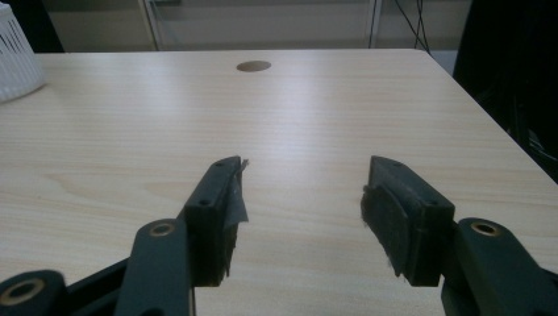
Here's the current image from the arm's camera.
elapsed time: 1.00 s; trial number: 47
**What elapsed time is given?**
1.00 s

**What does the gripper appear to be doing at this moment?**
Hovering open, holding nothing

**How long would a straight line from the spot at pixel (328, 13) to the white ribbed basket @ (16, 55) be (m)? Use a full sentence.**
A string stretched from the spot at pixel (328, 13) to the white ribbed basket @ (16, 55) would measure 1.40 m.

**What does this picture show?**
Two dark gripper fingers are held open over a light wood-grain table, with part of a white slatted container at the left edge.

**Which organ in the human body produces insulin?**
The pancreas

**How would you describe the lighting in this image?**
The lighting is soft and somewhat dim, with a pale sheen on the tabletop.

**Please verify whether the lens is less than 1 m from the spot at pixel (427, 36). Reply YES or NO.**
NO

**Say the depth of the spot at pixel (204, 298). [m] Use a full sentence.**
In this image, the depth of the spot at pixel (204, 298) is roughly 0.14 m.

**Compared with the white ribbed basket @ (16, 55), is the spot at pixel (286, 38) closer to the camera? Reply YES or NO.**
NO

